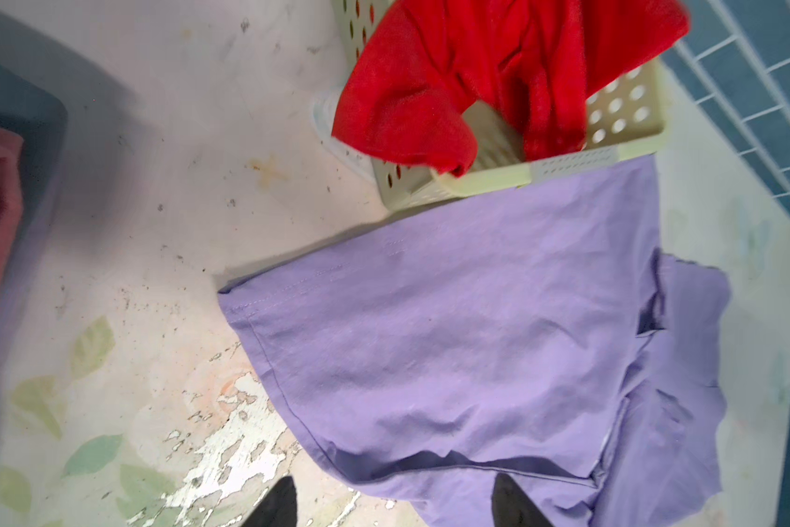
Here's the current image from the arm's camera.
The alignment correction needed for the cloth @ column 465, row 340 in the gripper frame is 6 cm to the right and 6 cm down.
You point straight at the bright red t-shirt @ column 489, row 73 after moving 8 cm to the right and 13 cm up.
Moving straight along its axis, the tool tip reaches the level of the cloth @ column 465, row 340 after 16 cm.
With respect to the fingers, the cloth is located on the right.
